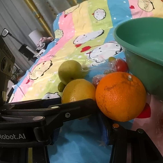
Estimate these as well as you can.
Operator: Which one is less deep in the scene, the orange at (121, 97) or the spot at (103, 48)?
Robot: The orange at (121, 97).
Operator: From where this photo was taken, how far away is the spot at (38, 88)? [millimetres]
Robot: About 268 mm.
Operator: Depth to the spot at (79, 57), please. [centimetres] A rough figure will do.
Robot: About 27 cm.
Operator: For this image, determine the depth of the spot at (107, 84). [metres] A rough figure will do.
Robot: About 0.09 m.
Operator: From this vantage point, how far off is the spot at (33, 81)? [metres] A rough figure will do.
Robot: About 0.33 m.
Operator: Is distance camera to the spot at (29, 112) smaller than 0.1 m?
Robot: Yes.
